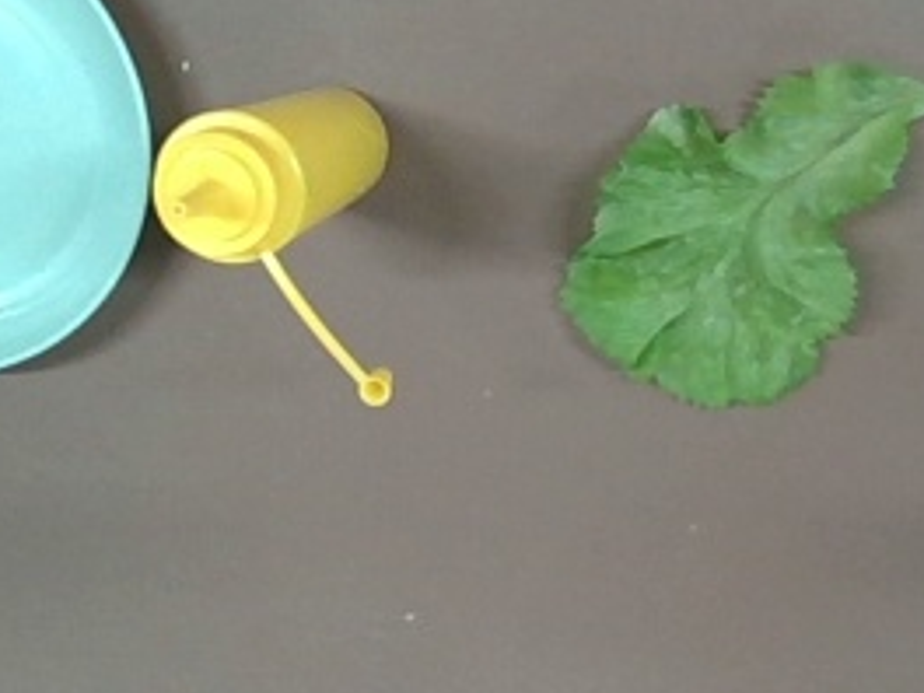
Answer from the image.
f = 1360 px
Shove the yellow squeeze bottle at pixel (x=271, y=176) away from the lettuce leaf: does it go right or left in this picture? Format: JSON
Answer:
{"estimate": "left"}
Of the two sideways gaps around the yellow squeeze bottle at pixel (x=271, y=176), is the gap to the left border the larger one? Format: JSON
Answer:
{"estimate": "no"}
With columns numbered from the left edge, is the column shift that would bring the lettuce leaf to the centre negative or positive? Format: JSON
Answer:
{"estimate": "negative"}
